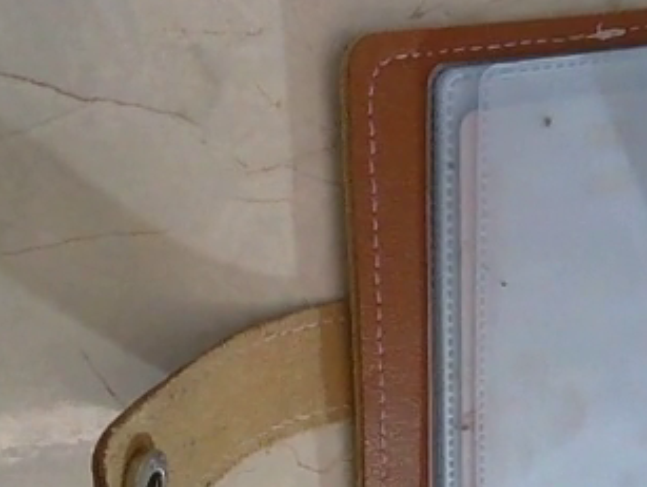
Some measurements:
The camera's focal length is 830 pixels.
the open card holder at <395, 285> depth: 0.13 metres.
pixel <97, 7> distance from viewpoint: 0.11 metres.
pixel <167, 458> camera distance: 0.11 metres.
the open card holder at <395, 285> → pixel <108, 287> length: 0.04 metres.
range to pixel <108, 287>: 0.12 metres.
